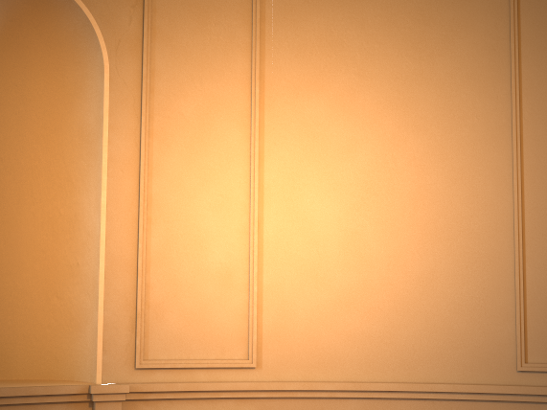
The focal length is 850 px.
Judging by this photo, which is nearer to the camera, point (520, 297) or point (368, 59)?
point (520, 297)

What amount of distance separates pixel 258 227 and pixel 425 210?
3.31ft

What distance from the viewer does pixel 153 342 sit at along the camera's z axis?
481 cm

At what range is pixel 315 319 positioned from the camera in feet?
16.5

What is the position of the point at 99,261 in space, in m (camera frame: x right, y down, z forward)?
(-0.98, 0.32, 4.75)

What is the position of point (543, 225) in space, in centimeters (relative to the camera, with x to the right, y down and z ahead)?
(157, 12, 494)

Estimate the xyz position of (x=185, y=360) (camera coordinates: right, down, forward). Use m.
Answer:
(-0.51, 0.89, 4.84)

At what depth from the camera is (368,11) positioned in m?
5.29

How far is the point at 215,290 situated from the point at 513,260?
5.75 feet

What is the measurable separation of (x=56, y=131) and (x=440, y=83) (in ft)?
7.62

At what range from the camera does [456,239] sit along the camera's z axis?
505cm

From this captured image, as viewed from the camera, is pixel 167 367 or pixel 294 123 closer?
pixel 167 367

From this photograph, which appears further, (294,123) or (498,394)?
(294,123)

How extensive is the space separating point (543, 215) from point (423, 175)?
73 centimetres

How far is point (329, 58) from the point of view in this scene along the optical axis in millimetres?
5246

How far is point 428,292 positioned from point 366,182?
76cm

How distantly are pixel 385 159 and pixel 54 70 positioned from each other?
206cm

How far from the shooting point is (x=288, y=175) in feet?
16.8

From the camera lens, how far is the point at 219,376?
4901 mm

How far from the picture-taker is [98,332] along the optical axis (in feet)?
15.4

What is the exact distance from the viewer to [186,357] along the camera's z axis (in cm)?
486
